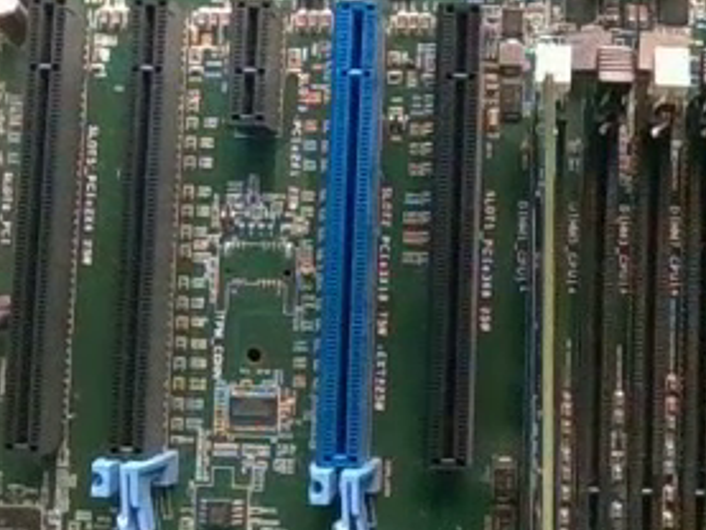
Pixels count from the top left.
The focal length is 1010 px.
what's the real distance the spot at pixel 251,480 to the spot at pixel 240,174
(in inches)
2.4 in
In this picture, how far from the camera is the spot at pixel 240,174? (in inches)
8.2 in
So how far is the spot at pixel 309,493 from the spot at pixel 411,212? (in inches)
2.3 in
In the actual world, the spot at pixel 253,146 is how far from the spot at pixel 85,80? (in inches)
1.5 in
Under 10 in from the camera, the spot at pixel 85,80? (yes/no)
Yes
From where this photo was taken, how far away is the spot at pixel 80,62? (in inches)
8.3 in
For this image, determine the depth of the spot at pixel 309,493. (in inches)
7.5 in
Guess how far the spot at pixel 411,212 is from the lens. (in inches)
8.0 in
